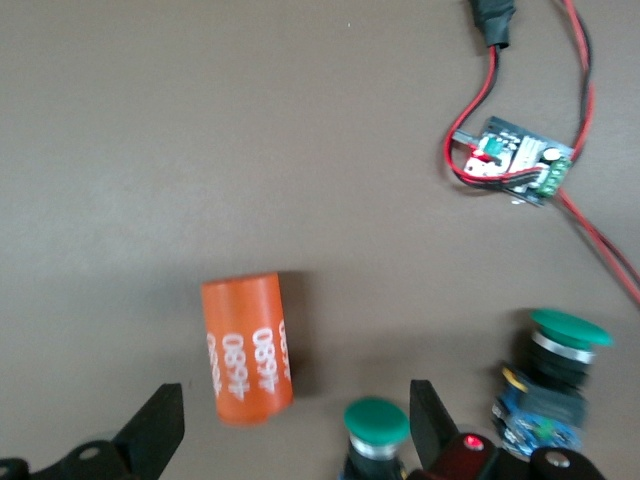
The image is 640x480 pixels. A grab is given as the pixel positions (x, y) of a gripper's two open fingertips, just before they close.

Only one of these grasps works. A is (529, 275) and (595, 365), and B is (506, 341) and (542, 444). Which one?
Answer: B

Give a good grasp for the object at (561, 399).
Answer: [[487, 364], [591, 394]]

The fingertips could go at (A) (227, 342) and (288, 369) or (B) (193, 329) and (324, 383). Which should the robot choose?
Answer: B

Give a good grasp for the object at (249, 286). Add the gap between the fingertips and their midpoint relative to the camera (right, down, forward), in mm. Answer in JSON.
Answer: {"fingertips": [[199, 317], [312, 351]], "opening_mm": 75, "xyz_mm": [-42, 56, 240]}

